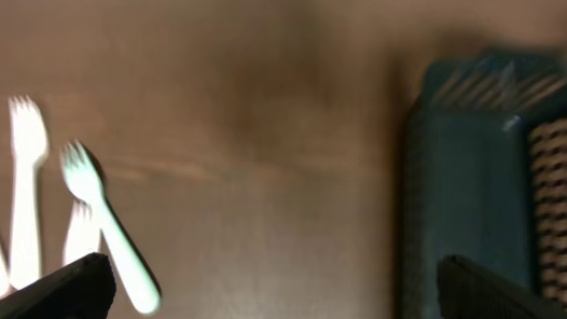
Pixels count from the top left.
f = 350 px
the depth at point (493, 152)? 30.6 cm
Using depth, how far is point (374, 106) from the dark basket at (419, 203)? 9.4 cm
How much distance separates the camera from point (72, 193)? 30.2 cm
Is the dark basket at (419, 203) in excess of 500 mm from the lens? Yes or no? No
